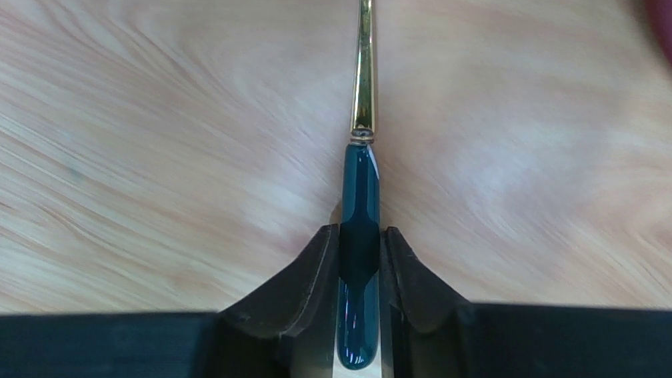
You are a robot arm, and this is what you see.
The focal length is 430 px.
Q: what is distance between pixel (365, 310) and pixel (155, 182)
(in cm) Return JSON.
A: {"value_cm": 8.5}
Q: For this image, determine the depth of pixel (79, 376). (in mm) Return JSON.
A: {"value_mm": 32}
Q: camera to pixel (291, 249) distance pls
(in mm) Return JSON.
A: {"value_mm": 153}
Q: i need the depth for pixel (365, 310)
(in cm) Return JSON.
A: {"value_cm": 13.8}
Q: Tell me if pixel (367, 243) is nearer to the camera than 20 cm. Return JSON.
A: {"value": true}
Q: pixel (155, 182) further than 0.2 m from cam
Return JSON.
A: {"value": false}
